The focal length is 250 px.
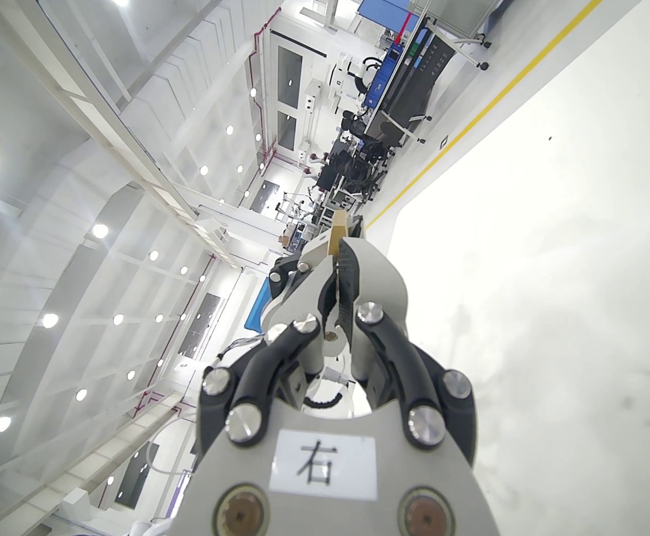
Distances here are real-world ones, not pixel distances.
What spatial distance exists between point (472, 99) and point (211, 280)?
245.01 inches

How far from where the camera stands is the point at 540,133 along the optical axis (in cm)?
27.2

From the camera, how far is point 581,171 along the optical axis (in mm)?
210

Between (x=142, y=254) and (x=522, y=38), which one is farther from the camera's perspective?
(x=142, y=254)

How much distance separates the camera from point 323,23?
4.395m

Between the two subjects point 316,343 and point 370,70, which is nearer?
point 316,343

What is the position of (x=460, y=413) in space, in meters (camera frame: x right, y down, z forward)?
(0.035, 0.037, 0.063)

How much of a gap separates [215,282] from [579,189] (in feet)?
22.288

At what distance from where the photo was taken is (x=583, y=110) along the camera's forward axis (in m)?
0.220

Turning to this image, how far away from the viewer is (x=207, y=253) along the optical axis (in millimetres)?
6306

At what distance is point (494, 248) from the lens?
292mm

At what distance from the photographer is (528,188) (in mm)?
268

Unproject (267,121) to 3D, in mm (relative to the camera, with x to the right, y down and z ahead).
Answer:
(-1413, -3650, 5890)

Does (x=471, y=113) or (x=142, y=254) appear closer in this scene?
(x=471, y=113)

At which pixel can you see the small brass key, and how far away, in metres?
[337, 229], 0.142 metres

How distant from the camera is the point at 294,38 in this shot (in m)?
4.641

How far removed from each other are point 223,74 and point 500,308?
5206 millimetres

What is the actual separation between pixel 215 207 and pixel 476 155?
17.043 ft
